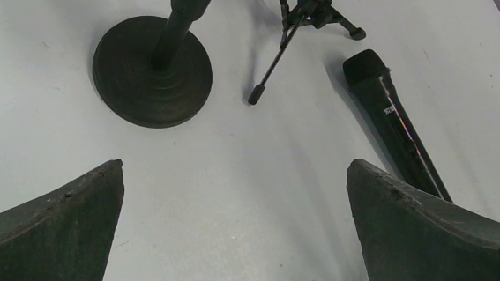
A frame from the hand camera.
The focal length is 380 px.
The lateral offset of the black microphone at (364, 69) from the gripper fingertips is one hundred forty-one millimetres right.
